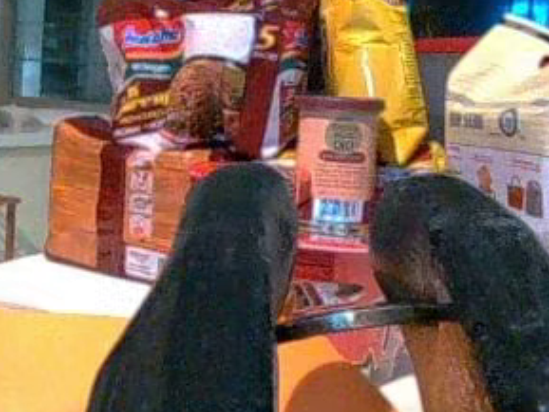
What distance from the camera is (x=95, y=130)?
66.3cm

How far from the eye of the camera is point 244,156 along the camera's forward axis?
1.959 feet

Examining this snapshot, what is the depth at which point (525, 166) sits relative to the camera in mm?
428

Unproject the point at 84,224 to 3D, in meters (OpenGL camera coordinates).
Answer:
(-0.163, -0.016, -0.659)

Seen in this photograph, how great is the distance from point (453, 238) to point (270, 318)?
22 mm

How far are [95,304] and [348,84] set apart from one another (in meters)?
0.249

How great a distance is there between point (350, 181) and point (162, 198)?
202 mm

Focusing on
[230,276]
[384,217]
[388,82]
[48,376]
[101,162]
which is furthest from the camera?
[101,162]

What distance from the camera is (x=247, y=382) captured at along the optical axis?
0.062 m

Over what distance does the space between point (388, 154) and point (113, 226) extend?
24.3 centimetres

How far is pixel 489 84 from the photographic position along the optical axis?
0.494 m

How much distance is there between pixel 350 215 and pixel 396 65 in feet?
0.487

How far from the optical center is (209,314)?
0.068 metres

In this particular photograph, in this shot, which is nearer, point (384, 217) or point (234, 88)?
point (384, 217)

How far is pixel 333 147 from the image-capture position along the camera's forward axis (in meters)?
0.465

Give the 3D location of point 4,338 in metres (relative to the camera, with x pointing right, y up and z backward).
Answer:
(-0.108, -0.053, -0.311)

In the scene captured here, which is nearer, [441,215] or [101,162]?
[441,215]

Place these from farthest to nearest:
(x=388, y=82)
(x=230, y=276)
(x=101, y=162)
(x=101, y=162), (x=388, y=82), (x=230, y=276)

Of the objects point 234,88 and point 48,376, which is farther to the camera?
point 234,88

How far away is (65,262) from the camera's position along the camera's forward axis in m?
0.676

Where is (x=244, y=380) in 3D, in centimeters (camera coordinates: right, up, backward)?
(-0.2, -1.4, -6.2)

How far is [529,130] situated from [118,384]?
1.277 feet

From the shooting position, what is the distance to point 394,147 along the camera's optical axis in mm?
552
